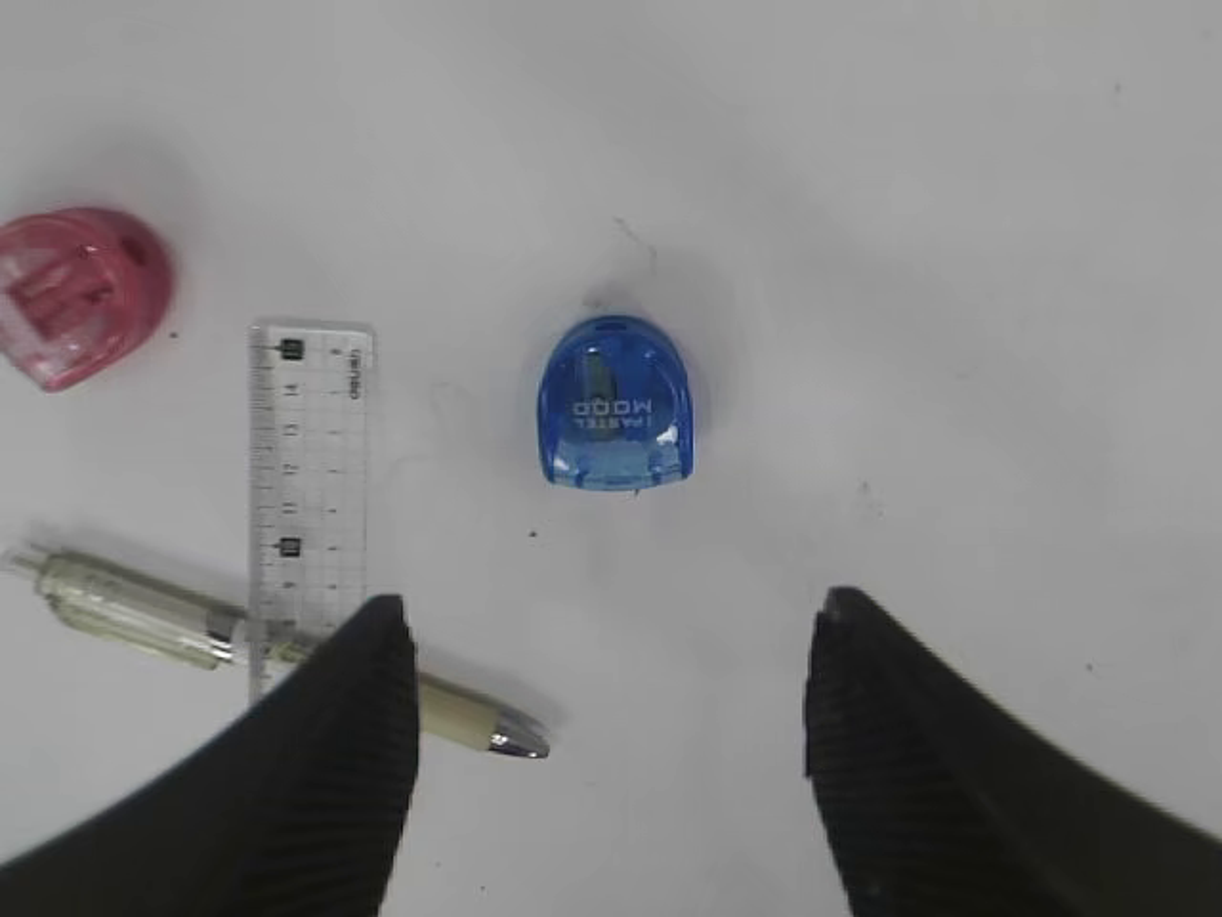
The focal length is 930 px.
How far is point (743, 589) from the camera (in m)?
0.25
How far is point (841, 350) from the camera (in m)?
0.23
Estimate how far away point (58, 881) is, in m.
0.06
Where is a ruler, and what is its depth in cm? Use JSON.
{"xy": [312, 367], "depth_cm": 23.1}
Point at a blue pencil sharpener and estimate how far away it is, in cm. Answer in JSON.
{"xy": [613, 390], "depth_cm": 21.2}
